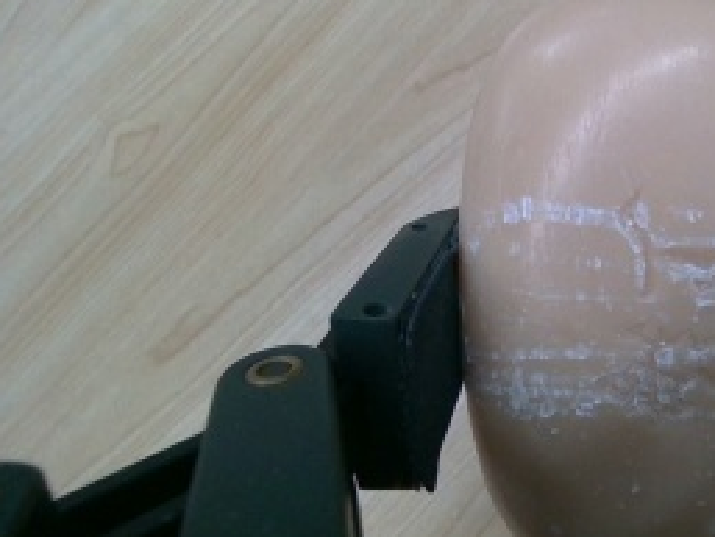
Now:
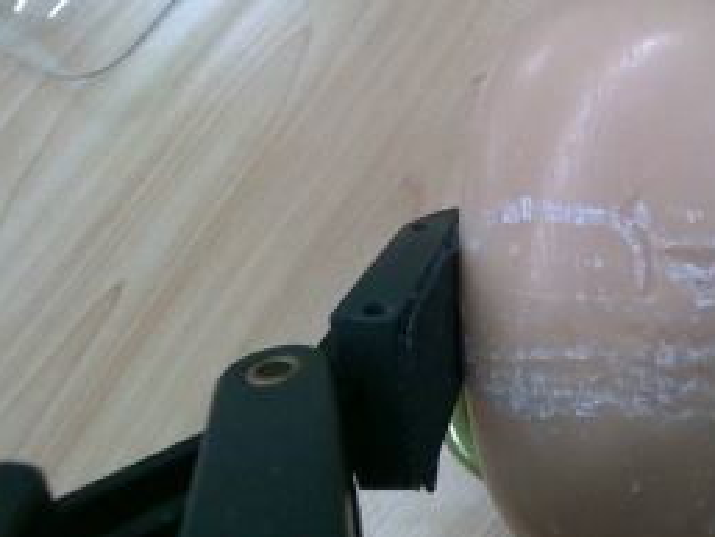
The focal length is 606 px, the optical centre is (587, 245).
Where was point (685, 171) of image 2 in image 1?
moved
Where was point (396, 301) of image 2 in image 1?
on the gripper
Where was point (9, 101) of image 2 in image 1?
out of view
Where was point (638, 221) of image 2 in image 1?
moved
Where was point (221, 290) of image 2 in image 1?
out of view
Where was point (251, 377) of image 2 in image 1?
on the gripper
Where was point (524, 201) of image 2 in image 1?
moved
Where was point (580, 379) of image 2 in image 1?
moved
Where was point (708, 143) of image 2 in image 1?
moved
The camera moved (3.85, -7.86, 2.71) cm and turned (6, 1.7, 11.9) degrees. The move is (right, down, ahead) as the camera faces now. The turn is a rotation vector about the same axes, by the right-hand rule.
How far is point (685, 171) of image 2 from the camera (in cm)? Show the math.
Same point in image 1: it moved, so can't triangulate
Depth ≈ 7.5 cm
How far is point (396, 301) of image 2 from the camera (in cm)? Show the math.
Same point in image 1: it moves with the camera, so can't triangulate
Depth ≈ 7.2 cm
